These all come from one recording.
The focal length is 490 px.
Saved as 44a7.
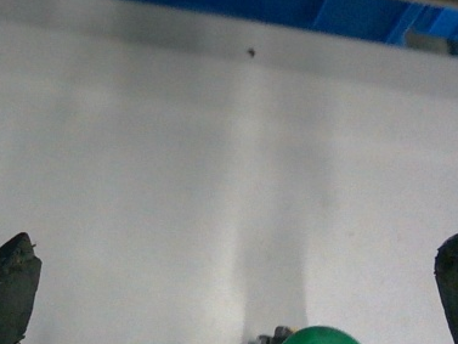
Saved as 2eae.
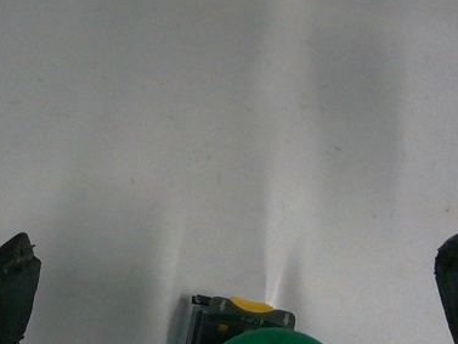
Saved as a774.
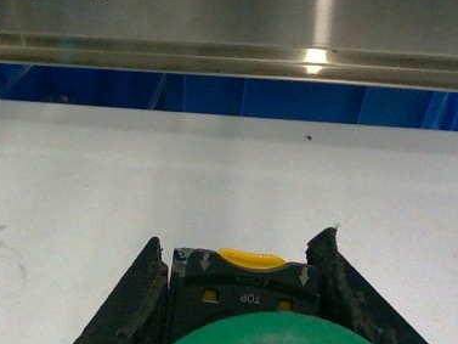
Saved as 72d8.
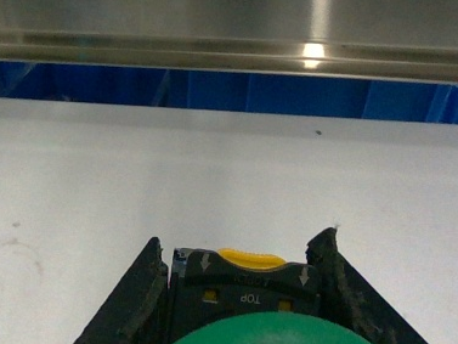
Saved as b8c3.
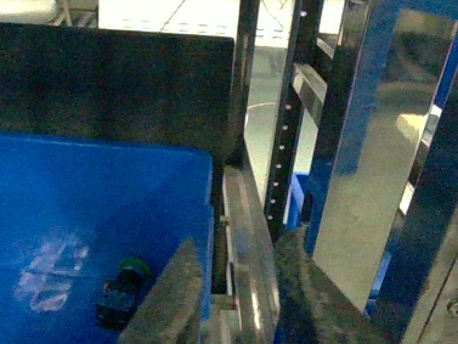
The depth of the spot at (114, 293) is 20 in.
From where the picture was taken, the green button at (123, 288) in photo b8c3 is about 20 in away.
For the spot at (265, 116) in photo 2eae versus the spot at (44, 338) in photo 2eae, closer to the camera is the spot at (44, 338) in photo 2eae.
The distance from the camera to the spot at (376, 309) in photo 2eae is 7 in.
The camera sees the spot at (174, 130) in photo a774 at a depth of 20 in.
